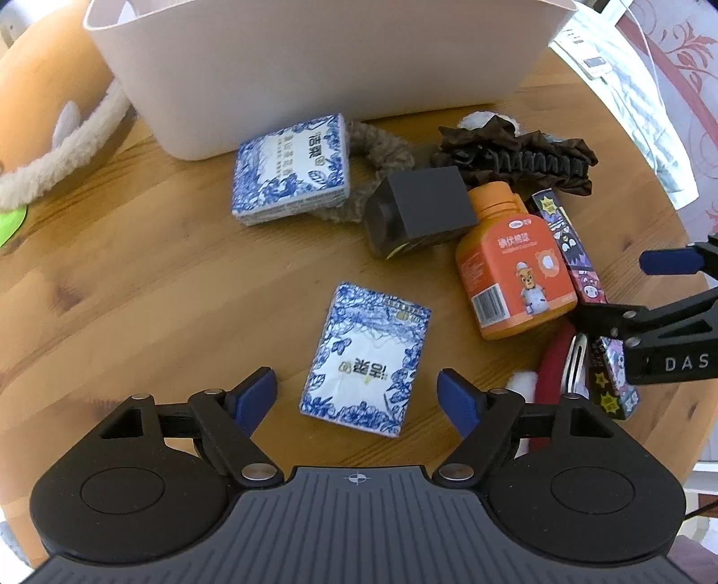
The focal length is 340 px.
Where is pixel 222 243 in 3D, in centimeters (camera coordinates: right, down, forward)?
(-8.2, -3.4, 18.2)

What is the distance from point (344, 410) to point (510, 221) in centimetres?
12.8

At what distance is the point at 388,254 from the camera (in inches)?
6.87

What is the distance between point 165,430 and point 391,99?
0.693ft

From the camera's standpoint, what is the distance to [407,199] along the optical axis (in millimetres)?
153

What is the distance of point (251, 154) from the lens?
6.97 inches

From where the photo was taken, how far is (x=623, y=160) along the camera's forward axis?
0.27 metres

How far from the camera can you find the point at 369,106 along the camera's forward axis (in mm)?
187

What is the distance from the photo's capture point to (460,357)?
0.19 m

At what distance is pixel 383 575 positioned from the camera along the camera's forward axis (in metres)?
0.04

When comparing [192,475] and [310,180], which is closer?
[192,475]

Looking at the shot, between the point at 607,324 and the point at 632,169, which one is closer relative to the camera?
the point at 607,324

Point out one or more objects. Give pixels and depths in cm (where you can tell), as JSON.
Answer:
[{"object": "brown fuzzy scrunchie", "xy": [382, 152], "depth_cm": 19.2}, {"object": "orange plush", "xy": [41, 112]}, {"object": "black cube", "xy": [426, 207], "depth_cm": 15.5}, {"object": "orange bottle", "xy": [510, 270], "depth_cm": 16.1}, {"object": "long cartoon box", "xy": [570, 247], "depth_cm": 17.8}, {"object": "blue-and-white tissue pack", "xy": [366, 358]}]

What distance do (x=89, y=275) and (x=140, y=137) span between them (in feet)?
0.36

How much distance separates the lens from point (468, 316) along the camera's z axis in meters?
0.19

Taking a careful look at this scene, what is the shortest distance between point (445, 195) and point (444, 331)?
7.7cm

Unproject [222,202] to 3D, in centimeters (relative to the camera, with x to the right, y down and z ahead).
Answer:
(-8.6, -6.1, 18.7)

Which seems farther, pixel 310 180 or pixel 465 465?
pixel 310 180
